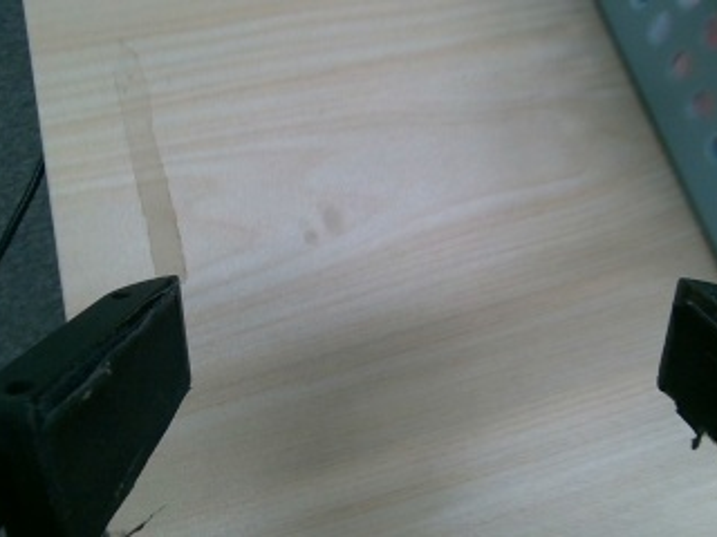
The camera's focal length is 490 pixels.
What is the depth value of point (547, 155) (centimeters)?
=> 16.6
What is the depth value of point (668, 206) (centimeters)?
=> 16.3
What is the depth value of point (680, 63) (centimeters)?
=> 14.9
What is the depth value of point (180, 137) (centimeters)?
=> 16.3
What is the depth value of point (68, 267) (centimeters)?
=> 15.1
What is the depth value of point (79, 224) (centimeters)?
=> 15.5
